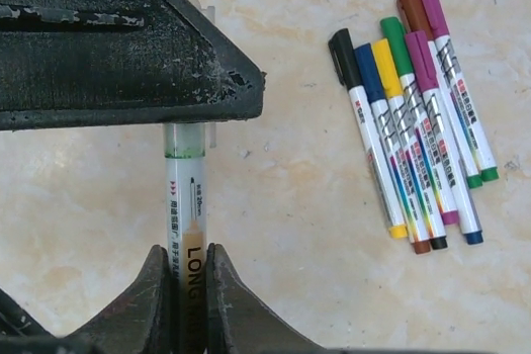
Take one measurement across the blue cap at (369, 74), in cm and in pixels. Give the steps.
Physical size ≈ 3.7 cm
Edge pixels: (361, 46), (377, 100)
Size in pixels = √((377 − 361)² + (100 − 46)²) = 56 px
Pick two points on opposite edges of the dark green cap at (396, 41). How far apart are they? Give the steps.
Physical size ≈ 4.1 cm
Edge pixels: (388, 17), (408, 73)
Size in pixels = √((408 − 388)² + (73 − 17)²) = 59 px
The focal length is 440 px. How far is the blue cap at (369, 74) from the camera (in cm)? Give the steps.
Distance = focal length × physical size / size in pixels = 440 × 3.7 / 56 = 29.1 cm
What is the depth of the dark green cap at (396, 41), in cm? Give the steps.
Distance = focal length × physical size / size in pixels = 440 × 4.1 / 59 = 30.6 cm
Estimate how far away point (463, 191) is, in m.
0.264
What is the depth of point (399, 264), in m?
0.269
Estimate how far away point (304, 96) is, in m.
0.291
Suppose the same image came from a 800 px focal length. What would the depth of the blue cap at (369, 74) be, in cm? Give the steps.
Distance = focal length × physical size / size in pixels = 800 × 3.7 / 56 = 52.9 cm
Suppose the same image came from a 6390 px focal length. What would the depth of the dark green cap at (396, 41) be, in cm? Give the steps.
Distance = focal length × physical size / size in pixels = 6390 × 4.1 / 59 = 444.1 cm
